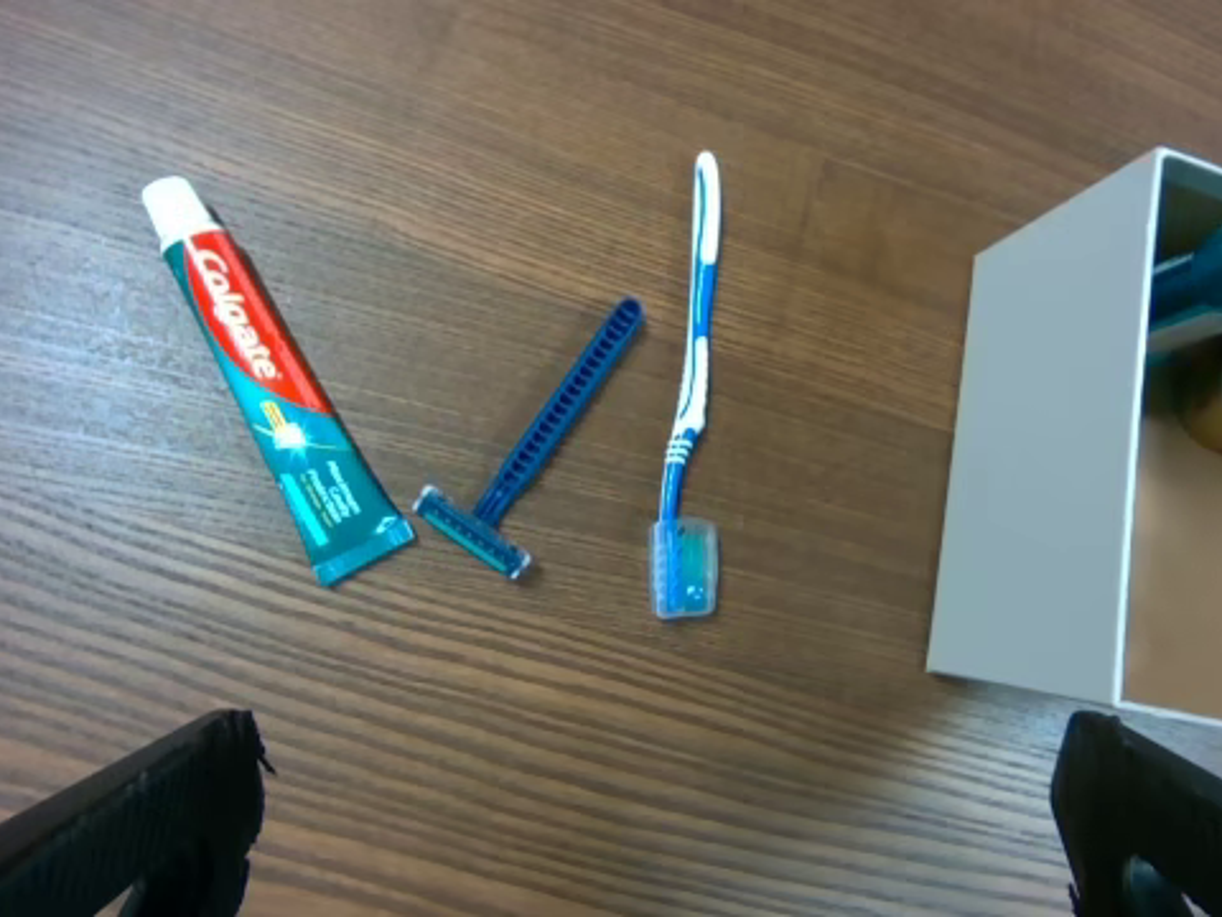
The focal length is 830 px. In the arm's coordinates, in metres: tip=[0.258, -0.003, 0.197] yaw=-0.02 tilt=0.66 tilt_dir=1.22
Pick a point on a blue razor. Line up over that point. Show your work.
Blue razor: pixel (467, 526)
Where the gripper would land: (517, 643)
Gap right in the picture ≈ -0.020 m
Gap up in the picture ≈ 0.042 m
Picture right, in the arm's axes = (cos(yaw), sin(yaw)) = (cos(-0.02), sin(-0.02)) = (1.000, -0.020)
Picture up, in the arm's axes = (-sin(yaw), cos(yaw)) = (0.020, 1.000)
Move = gap right × picture right + gap up × picture up = -0.020 × (1.000, -0.020) + 0.042 × (0.020, 1.000) = (-0.019, 0.042) m
New position = tip + move = (0.258, -0.003) + (-0.019, 0.042) = (0.239, 0.039) m
Length of the move = √((-0.019)² + 0.042²) = 0.046 m
Lined up before moving (within 0.02 m)? 0.046 ≥ 0.02, so no
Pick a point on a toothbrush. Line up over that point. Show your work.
Toothbrush: pixel (681, 536)
Where the gripper would land: (517, 643)
Gap right in the picture ≈ 0.059 m
Gap up in the picture ≈ 0.040 m
Picture right, in the arm's axes = (cos(yaw), sin(yaw)) = (cos(-0.02), sin(-0.02)) = (1.000, -0.020)
Picture up, in the arm's axes = (-sin(yaw), cos(yaw)) = (0.020, 1.000)
Move = gap right × picture right + gap up × picture up = 0.059 × (1.000, -0.020) + 0.040 × (0.020, 1.000) = (0.060, 0.039) m
New position = tip + move = (0.258, -0.003) + (0.060, 0.039) = (0.318, 0.036) m
Length of the move = √(0.060² + 0.039²) = 0.072 m
Lined up before moving (within 0.02 m)? 0.072 ≥ 0.02, so no
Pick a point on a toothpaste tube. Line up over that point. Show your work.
Toothpaste tube: pixel (352, 526)
Where the gripper would land: (517, 643)
Gap right in the picture ≈ -0.058 m
Gap up in the picture ≈ 0.040 m
Picture right, in the arm's axes = (cos(yaw), sin(yaw)) = (cos(-0.02), sin(-0.02)) = (1.000, -0.020)
Picture up, in the arm's axes = (-sin(yaw), cos(yaw)) = (0.020, 1.000)
Move = gap right × picture right + gap up × picture up = -0.058 × (1.000, -0.020) + 0.040 × (0.020, 1.000) = (-0.057, 0.041) m
New position = tip + move = (0.258, -0.003) + (-0.057, 0.041) = (0.201, 0.038) m
Length of the move = √((-0.057)² + 0.041²) = 0.070 m
Lined up before moving (within 0.02 m)? 0.070 ≥ 0.02, so no
